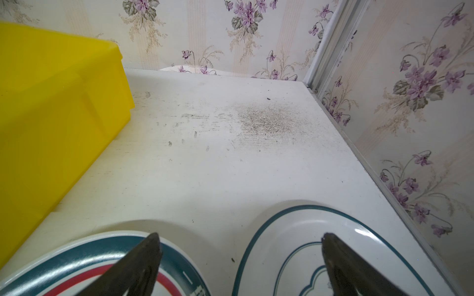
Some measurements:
Of the lettered teal-rimmed plate at column 282, row 267 and the yellow plastic bin at column 66, row 102, the fingers are closer to the lettered teal-rimmed plate.
